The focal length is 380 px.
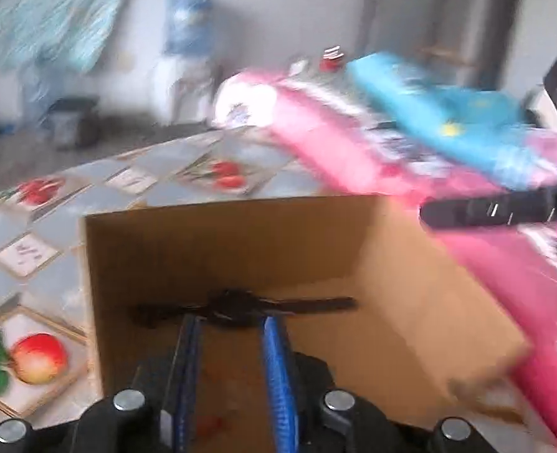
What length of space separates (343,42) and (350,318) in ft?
8.549

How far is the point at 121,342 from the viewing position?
30.9cm

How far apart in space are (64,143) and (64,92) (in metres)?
0.471

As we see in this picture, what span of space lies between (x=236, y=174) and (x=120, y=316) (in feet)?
1.178

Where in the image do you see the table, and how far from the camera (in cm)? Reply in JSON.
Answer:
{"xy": [21, 253], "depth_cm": 37.0}

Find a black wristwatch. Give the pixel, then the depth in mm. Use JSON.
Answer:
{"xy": [245, 306], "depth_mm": 372}

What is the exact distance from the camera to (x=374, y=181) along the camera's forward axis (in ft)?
2.244

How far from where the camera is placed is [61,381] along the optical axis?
26.5 centimetres

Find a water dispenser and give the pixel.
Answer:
(186, 23)

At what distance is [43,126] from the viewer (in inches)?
67.73

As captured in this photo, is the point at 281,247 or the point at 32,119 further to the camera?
the point at 32,119

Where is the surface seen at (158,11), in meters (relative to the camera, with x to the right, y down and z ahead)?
(-0.680, -1.308, 1.973)

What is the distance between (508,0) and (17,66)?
141.65 inches

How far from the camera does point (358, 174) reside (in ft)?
2.328

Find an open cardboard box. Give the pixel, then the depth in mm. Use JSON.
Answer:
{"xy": [426, 291], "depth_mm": 358}

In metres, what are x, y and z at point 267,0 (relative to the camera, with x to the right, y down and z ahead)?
(-0.027, -1.459, 2.175)

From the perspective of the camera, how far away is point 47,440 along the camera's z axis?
6.1 centimetres

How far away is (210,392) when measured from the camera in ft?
0.970

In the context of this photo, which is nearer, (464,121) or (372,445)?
(372,445)

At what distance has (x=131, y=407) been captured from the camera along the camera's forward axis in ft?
0.233

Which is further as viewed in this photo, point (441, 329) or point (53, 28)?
point (53, 28)
